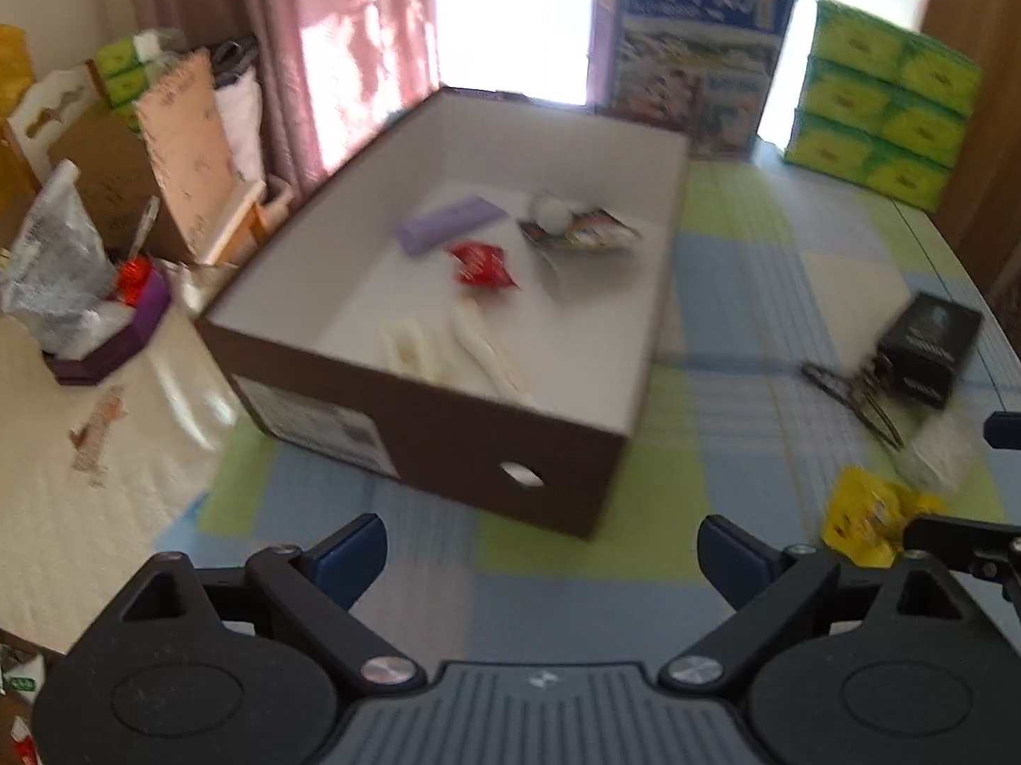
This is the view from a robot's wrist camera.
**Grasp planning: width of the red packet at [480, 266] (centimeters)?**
Best guess: 4.0 centimeters.

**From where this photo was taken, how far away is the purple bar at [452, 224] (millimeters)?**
It's roughly 451 millimeters from the lens.

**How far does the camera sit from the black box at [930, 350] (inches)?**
It's 13.3 inches away.

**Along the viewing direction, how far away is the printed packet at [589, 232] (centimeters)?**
Estimated at 44.4 centimeters.

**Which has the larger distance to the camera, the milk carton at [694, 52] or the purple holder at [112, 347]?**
The purple holder, I'd say.

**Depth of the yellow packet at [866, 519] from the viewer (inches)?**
The depth is 11.7 inches.

